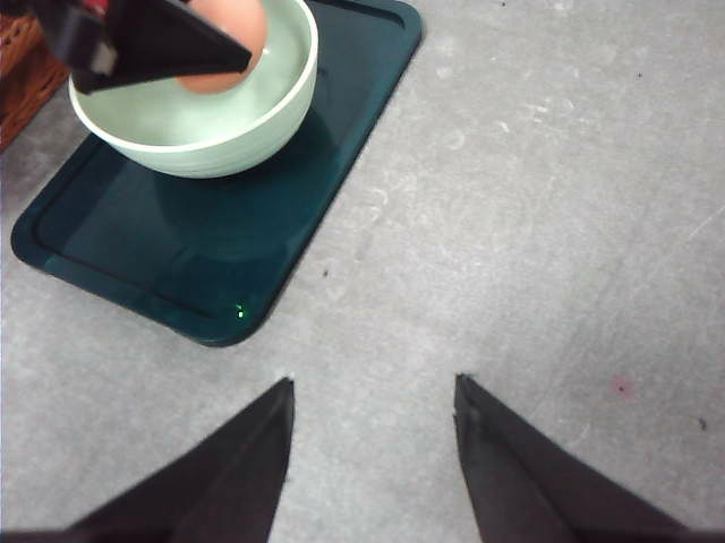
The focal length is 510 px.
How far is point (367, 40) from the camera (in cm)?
35.2
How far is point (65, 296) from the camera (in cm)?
28.3
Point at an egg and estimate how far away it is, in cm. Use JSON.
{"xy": [240, 17], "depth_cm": 23.8}
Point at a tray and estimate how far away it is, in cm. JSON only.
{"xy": [199, 255], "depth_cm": 28.5}
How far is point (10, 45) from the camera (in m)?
0.284
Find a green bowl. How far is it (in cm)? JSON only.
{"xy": [179, 132], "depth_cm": 31.5}
